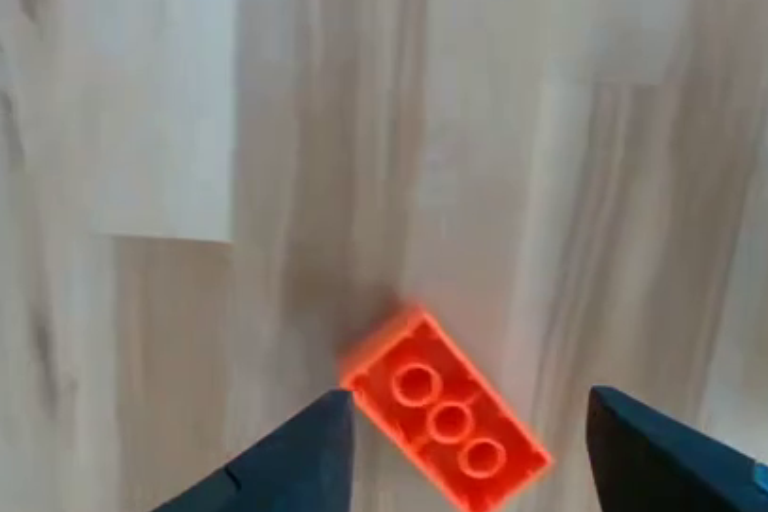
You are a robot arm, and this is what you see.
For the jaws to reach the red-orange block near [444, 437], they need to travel 0.3 cm to the left, 4.1 cm down and 5.7 cm forward.
